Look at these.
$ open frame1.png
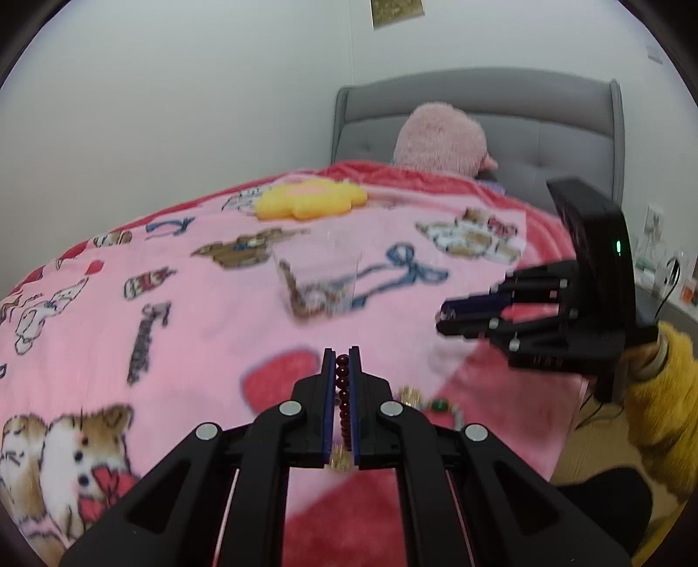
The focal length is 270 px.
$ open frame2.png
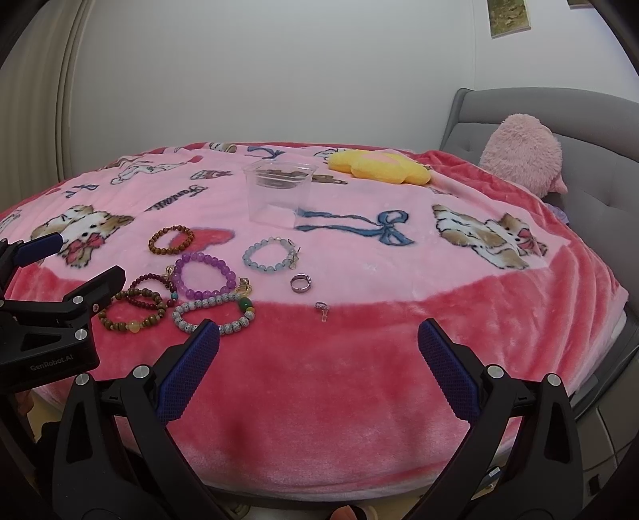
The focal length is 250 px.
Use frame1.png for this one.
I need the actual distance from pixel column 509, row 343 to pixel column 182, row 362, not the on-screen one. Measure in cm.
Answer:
29.1
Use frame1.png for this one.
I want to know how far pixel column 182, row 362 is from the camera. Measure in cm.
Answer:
23.5
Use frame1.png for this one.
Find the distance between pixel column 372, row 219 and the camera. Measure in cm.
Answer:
58.3
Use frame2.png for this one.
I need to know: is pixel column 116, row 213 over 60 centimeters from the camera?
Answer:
No
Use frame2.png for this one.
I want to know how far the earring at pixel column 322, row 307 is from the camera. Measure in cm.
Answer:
22.3
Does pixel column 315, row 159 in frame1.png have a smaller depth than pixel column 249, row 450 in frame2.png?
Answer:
No
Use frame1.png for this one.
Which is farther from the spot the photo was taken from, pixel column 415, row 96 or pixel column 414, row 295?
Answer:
pixel column 415, row 96
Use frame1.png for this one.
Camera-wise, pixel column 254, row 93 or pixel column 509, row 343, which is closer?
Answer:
pixel column 509, row 343
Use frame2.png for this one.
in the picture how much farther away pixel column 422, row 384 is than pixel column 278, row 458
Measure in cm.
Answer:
4.7
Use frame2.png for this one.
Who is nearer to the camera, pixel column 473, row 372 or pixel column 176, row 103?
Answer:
pixel column 473, row 372
